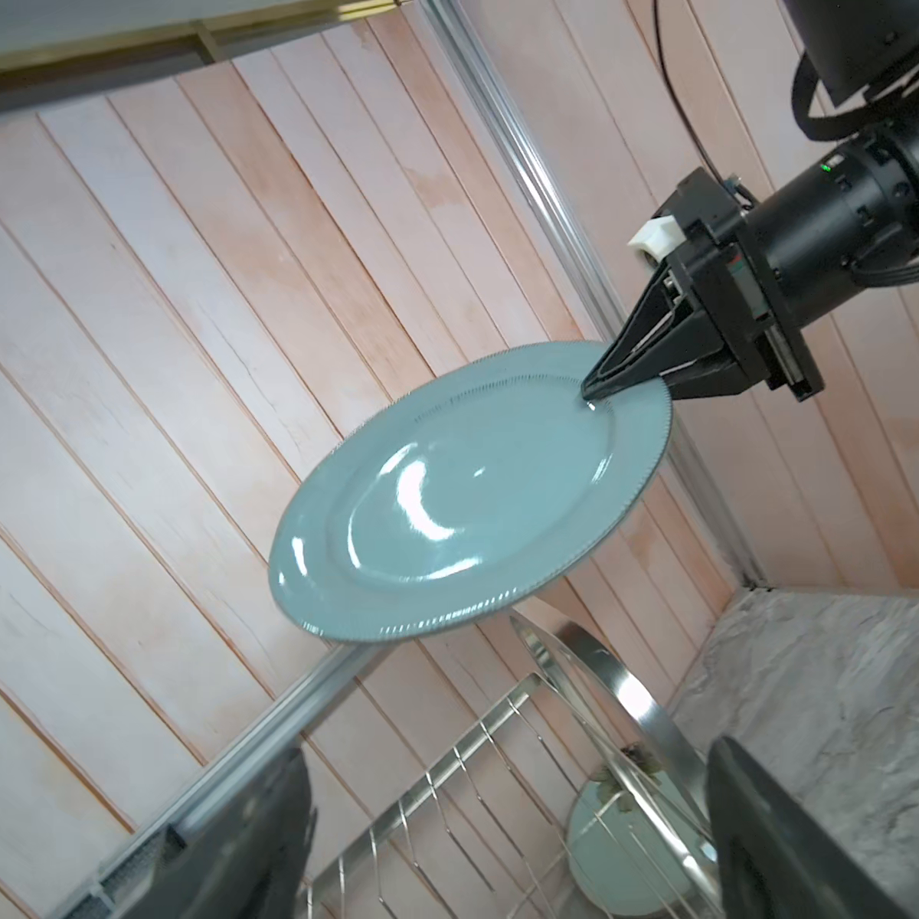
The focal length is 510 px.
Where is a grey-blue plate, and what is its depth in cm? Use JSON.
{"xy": [468, 495], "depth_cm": 27.5}
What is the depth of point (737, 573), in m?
0.875
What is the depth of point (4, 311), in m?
0.460
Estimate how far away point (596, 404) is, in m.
0.282
